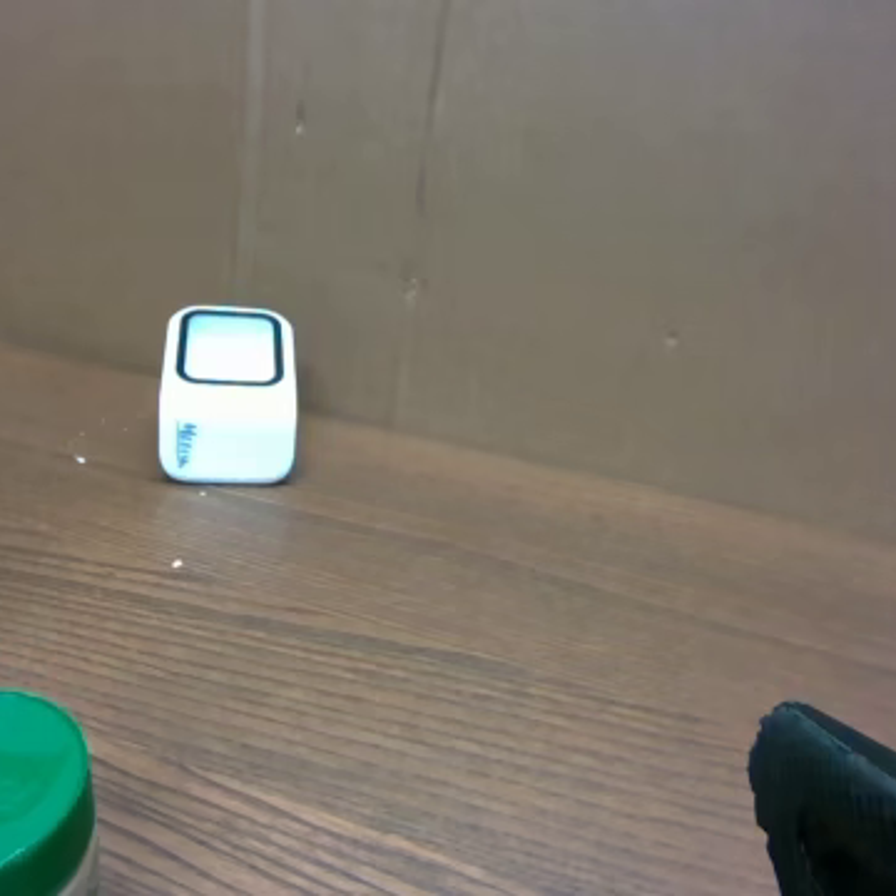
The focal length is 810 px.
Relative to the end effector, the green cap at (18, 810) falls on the left.
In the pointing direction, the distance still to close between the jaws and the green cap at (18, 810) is 0.08 m.
